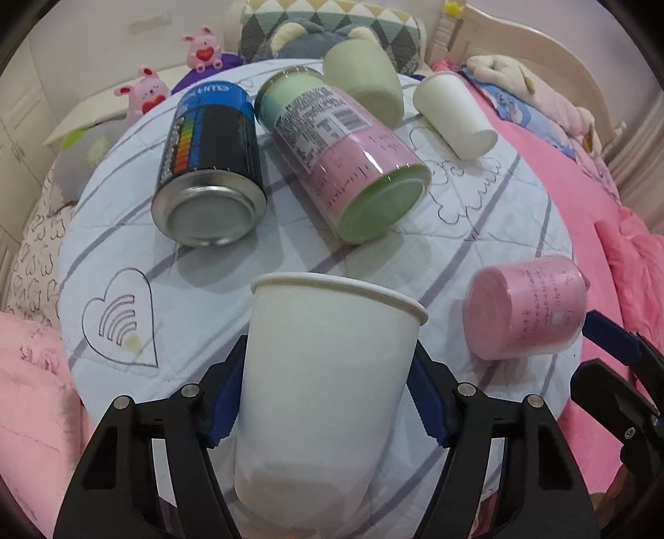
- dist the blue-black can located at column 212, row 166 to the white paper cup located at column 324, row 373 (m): 0.100
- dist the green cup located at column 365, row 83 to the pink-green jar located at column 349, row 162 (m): 0.116
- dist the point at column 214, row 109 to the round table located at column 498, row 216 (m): 0.245
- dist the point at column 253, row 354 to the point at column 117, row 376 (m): 0.106
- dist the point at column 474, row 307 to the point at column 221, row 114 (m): 0.191
